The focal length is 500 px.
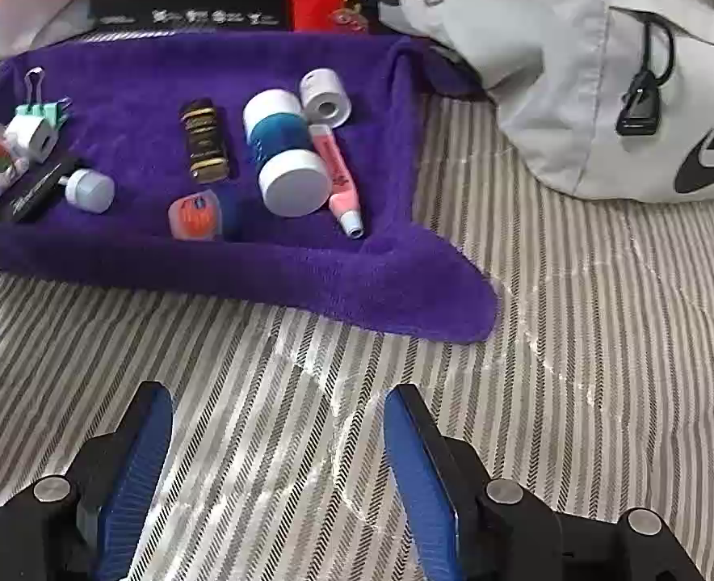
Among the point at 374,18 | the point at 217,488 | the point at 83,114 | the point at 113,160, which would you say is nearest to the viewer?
the point at 217,488

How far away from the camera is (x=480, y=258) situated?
260mm

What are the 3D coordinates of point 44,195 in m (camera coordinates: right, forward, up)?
(-0.191, 0.258, 0.058)

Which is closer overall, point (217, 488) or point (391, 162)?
point (217, 488)

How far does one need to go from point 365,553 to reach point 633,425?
0.452ft

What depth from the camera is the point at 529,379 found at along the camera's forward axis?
0.220 meters

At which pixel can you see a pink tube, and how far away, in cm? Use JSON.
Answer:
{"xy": [342, 183], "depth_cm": 26.4}

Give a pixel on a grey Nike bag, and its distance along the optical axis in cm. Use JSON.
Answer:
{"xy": [632, 41], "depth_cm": 20.2}

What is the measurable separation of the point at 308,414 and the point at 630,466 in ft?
0.498

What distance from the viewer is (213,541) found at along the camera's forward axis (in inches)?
6.76

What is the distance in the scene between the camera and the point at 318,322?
0.761 ft

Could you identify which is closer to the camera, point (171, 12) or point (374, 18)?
point (374, 18)

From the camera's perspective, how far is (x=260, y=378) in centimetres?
21.5

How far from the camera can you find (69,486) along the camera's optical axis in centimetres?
6.8

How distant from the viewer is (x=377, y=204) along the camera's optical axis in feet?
0.875

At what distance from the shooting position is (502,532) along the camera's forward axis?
2.79 inches

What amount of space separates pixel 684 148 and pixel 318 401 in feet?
0.817

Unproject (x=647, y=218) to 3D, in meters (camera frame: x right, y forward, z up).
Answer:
(0.194, 0.286, 0.044)

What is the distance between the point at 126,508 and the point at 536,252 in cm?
24.5
